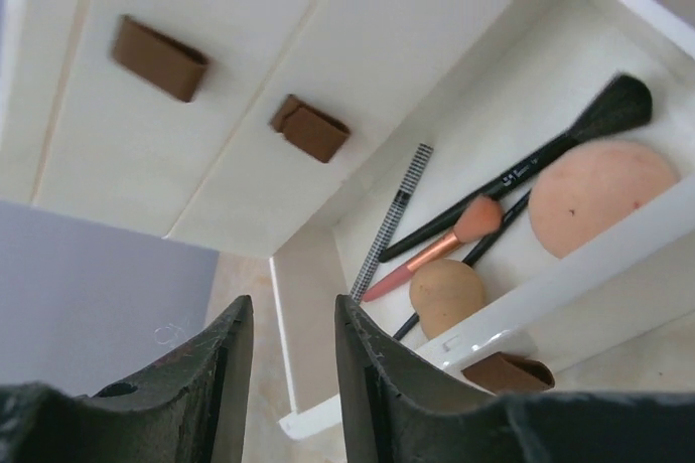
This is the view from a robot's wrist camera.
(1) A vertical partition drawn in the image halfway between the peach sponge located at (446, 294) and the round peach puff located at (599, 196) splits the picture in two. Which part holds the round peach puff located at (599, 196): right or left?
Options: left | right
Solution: right
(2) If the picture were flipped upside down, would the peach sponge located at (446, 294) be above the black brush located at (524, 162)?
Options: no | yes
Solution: yes
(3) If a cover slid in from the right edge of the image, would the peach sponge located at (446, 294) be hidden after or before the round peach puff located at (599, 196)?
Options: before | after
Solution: after
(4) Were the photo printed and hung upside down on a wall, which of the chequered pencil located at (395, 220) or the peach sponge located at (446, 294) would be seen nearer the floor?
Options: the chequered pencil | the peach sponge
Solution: the chequered pencil
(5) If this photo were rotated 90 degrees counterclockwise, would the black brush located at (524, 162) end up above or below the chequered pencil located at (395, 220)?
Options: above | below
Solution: above
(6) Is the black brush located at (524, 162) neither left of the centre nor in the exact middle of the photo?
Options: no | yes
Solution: yes
